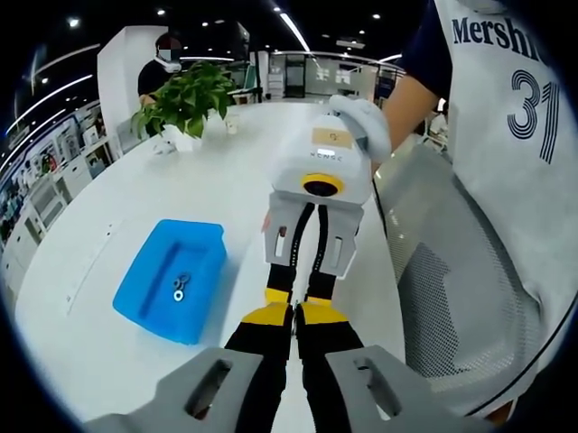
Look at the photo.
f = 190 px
Which lies at the greater depth: the point at <302, 145> or the point at <376, 343>? That's the point at <376, 343>.
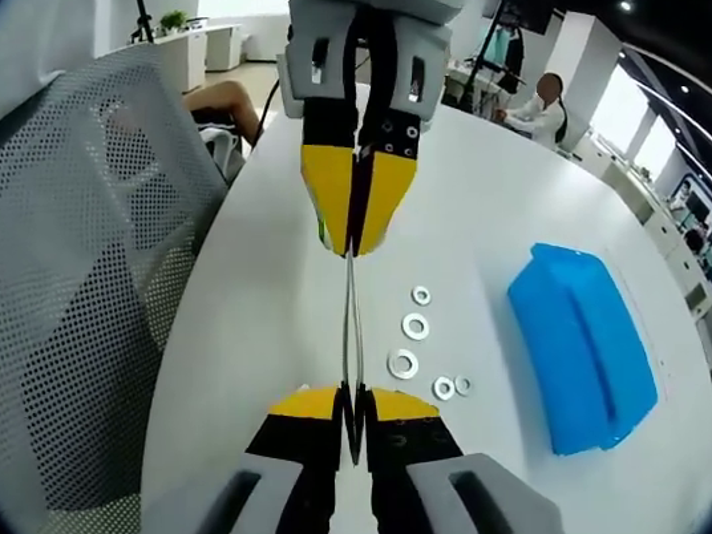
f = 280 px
Which lies at the greater depth: the point at <504, 76> or the point at <197, 432>? That's the point at <504, 76>.
